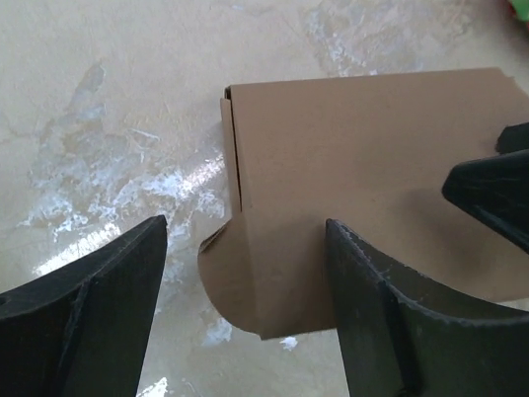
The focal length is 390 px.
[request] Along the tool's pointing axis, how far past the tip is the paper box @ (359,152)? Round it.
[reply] 5 centimetres.
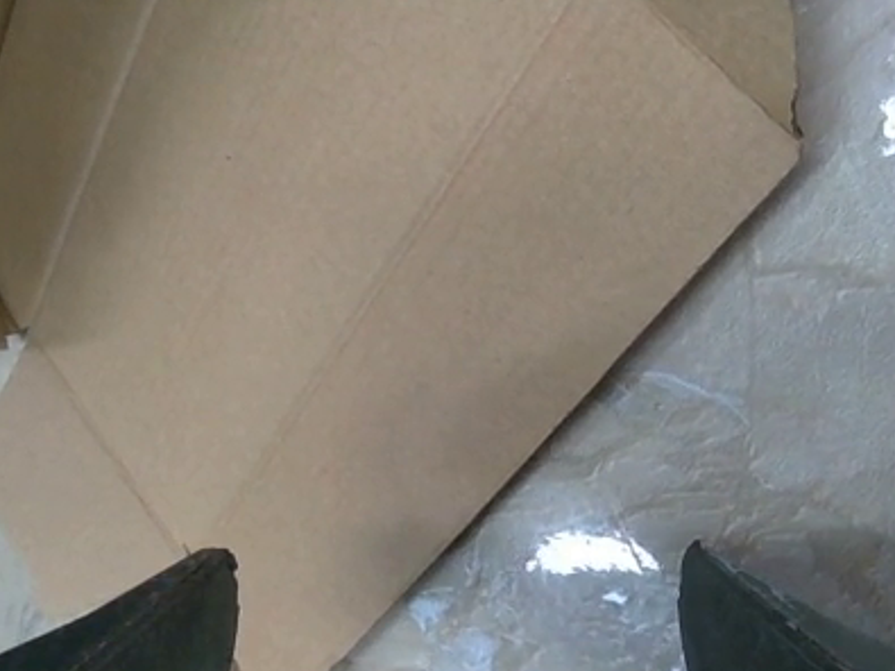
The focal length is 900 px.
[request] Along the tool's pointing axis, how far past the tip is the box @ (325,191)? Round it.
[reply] 8 centimetres.
